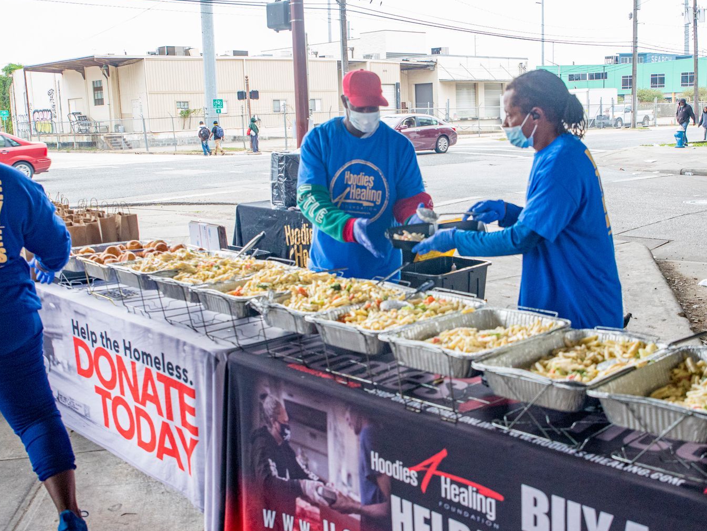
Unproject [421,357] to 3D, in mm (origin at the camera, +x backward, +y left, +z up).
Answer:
(-2402, -216, -293)

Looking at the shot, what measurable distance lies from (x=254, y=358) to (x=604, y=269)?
1.43 meters

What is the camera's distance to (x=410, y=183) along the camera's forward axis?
412 centimetres

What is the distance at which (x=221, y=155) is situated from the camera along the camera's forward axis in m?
32.9

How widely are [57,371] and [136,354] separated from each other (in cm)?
112

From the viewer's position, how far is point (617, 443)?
6.84 feet

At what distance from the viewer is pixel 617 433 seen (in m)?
2.15

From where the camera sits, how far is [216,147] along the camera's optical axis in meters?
33.9

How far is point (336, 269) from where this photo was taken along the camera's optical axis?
394 cm

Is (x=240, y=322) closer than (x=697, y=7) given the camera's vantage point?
Yes

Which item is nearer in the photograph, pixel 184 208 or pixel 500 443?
pixel 500 443

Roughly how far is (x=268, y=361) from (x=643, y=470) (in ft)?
5.03

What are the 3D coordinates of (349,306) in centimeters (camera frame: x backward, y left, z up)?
(-299, 1, -16)

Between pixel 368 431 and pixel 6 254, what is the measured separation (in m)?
1.76

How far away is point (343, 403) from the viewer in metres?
2.64

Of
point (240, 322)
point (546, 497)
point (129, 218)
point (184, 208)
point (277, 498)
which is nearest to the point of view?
point (546, 497)

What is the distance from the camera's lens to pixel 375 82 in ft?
12.6

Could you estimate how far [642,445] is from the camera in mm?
2062

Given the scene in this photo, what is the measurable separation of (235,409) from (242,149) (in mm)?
36105

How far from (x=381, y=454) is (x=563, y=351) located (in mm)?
694

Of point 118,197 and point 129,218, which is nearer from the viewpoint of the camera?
point 129,218

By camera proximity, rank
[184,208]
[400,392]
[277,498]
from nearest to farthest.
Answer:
[400,392]
[277,498]
[184,208]

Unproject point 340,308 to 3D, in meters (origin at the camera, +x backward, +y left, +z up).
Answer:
(-2.95, 0.05, -0.16)
